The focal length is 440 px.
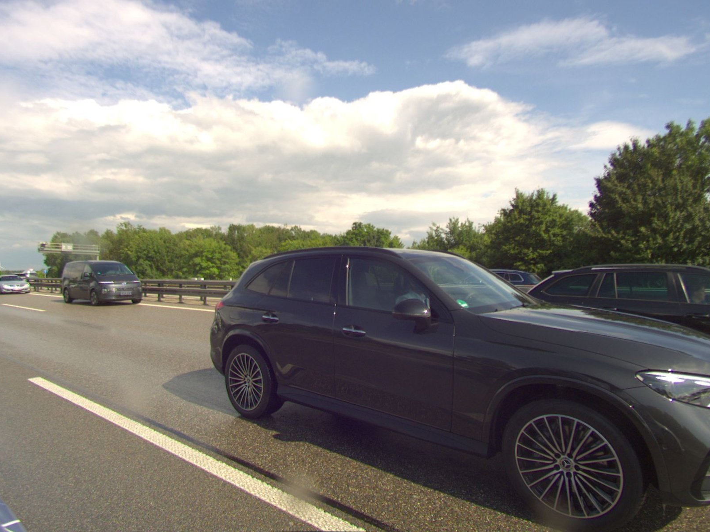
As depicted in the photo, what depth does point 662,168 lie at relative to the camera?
33039mm

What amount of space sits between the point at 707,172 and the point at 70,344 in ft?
120

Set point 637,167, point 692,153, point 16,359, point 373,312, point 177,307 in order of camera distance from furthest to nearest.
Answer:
point 637,167 > point 692,153 > point 177,307 > point 16,359 > point 373,312

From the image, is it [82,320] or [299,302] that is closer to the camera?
[299,302]

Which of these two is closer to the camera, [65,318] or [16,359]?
[16,359]

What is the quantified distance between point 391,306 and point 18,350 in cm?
755

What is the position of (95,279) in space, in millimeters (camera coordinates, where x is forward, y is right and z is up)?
(18315, -11137, -587)

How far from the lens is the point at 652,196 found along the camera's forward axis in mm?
30136

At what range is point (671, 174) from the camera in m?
33.1

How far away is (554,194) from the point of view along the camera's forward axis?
113ft

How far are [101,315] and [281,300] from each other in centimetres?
1323

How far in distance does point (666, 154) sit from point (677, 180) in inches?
235

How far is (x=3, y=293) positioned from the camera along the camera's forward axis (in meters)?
28.6

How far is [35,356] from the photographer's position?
7345mm

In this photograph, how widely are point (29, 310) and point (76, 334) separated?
9714 mm

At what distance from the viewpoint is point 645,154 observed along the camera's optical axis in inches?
1333

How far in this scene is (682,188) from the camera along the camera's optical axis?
28431mm

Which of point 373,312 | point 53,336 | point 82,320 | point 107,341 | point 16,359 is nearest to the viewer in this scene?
point 373,312

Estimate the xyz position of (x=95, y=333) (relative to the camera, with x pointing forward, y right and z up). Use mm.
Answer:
(10045, -6110, -1542)

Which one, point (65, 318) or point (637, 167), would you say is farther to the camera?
point (637, 167)

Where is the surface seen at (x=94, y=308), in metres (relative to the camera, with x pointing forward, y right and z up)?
(17.70, -10.81, -1.72)

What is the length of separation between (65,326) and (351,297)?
1045 cm

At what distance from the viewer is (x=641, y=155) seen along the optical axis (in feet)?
112
